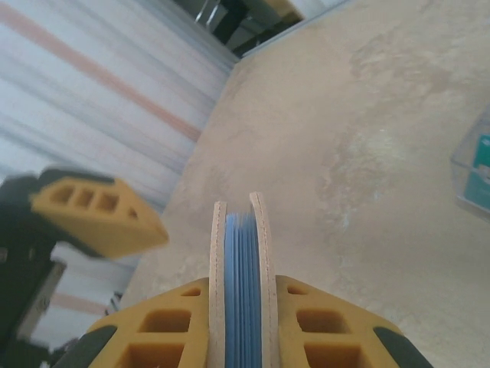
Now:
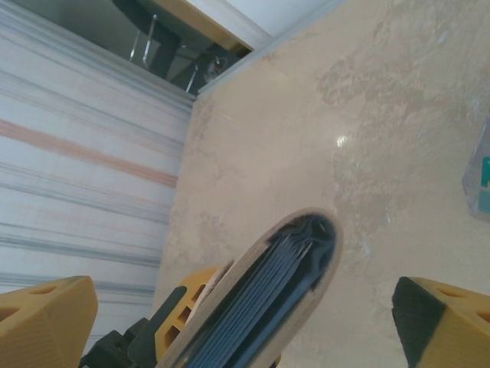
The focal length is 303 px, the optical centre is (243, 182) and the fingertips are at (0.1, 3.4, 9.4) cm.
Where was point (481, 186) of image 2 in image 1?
[472, 167]
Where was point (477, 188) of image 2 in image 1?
[467, 168]
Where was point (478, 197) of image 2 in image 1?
[467, 181]
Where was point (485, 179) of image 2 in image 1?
[477, 161]
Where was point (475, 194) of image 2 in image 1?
[463, 176]
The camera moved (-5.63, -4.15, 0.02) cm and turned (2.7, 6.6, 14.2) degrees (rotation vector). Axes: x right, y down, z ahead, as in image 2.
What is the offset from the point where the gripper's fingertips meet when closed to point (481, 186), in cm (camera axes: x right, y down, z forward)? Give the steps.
Match in image 1: (472, 167)
Lens distortion: small
Without the rotation = (472, 167) rotated by (-2.7, -6.6, -14.2) degrees = (413, 134)
Shift in x = 413 - 481 = -68 px
Pixels from centre = 413 - 243 = 170 px
Depth = (focal length × move right - pixels from centre × move ahead) / shift = (303 × (-5.63) - 170 × 0.02) / (-68) = (-1705.89 - 3.4) / (-68) = -1709.29 / (-68) = 25.1 cm
Right of the camera ≈ 20.0 cm
Down from the camera ≈ 0.4 cm
Offset = (right, down, depth) - fingertips = (20.0, 0.4, 25.1) - (0.1, 3.4, 9.4) = (19.9, -3.0, 15.7) cm
Would closing now pinch that exact spot? no
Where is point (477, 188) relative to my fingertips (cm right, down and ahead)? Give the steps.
Match in image 1: (467, 168)
Lens distortion: small
Without the rotation = (467, 168) rotated by (-2.7, -6.6, -14.2) degrees = (409, 136)
Shift in x = 409 - 477 = -68 px
Pixels from centre = 409 - 243 = 166 px
Depth = (focal length × move right - pixels from centre × move ahead) / shift = (303 × (-5.63) - 166 × 0.02) / (-68) = (-1705.89 - 3.32) / (-68) = -1709.21 / (-68) = 25.1 cm
Right of the camera ≈ 19.7 cm
Down from the camera ≈ 0.5 cm
Offset = (right, down, depth) - fingertips = (19.7, 0.5, 25.1) - (0.1, 3.4, 9.4) = (19.6, -2.9, 15.7) cm
Would closing now pinch that exact spot? no
